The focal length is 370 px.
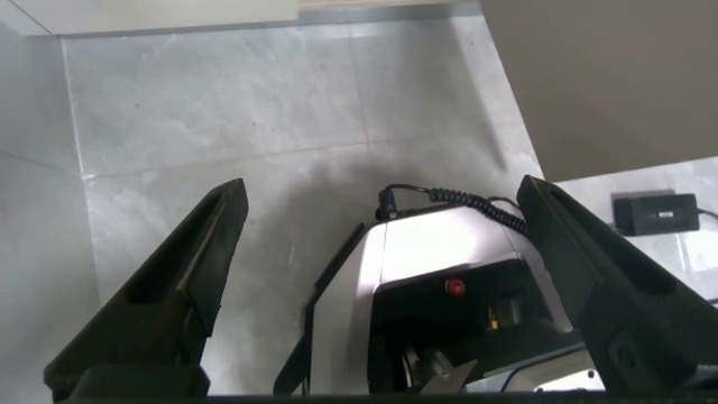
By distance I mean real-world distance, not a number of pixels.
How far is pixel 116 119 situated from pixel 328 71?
411 millimetres

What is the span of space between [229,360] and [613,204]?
0.924m

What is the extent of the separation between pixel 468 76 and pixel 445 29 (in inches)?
4.77

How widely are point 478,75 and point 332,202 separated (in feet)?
1.464

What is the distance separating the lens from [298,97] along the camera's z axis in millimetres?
743

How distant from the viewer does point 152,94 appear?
681 mm

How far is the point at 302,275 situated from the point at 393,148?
0.321 m

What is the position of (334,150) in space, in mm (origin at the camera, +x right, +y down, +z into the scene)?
(-51, -116, 751)

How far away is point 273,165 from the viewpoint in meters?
0.721

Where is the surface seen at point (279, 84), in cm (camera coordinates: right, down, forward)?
(-16.1, -24.7, 73.7)

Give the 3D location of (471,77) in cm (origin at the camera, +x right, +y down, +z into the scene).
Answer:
(25.3, -29.4, 83.2)

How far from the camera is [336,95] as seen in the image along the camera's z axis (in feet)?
2.503

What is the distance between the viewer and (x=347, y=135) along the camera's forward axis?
0.760 m

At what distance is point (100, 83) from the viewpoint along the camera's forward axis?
0.661 meters

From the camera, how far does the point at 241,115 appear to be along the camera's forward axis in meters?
0.713

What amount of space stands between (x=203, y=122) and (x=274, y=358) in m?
0.467

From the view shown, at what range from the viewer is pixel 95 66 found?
2.169 feet

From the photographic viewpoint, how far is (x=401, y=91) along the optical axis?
0.797 meters
